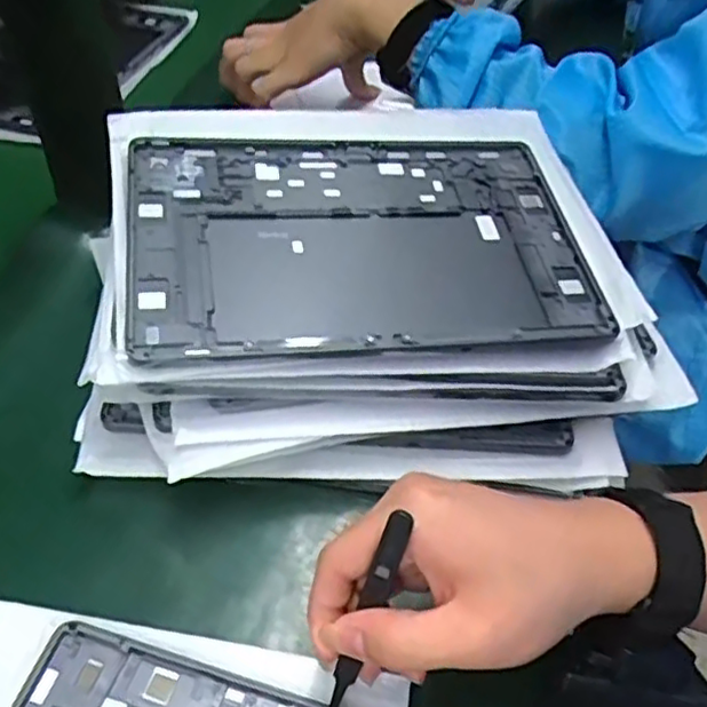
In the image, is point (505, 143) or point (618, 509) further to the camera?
point (505, 143)

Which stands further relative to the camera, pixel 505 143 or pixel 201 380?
pixel 505 143

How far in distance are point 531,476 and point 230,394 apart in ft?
0.546

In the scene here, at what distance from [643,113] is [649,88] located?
0.087 feet

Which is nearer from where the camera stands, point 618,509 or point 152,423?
point 618,509

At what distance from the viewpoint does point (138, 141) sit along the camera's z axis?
0.436 meters

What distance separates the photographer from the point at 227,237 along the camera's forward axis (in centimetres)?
40.6

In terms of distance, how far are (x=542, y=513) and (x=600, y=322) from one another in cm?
14.8

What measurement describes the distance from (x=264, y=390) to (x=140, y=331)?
6.7 centimetres

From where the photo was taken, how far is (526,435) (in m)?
0.397

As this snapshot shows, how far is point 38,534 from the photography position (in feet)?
1.215

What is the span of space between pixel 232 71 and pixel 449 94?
0.212m

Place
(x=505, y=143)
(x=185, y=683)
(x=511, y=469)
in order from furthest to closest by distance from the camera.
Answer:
(x=505, y=143) > (x=511, y=469) > (x=185, y=683)

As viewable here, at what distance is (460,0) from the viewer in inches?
30.19

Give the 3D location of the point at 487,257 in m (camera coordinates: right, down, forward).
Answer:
(0.081, -0.057, 0.438)

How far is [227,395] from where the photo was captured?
36.7cm

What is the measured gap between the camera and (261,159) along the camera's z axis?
450mm

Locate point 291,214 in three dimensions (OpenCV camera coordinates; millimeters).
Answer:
(-36, -81, 425)

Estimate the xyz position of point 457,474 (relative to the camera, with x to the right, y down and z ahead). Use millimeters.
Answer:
(56, 65, 392)

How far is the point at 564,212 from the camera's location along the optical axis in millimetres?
456

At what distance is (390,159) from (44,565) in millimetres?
309

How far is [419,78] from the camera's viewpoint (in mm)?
550

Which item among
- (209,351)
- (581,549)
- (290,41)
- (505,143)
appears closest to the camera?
(581,549)
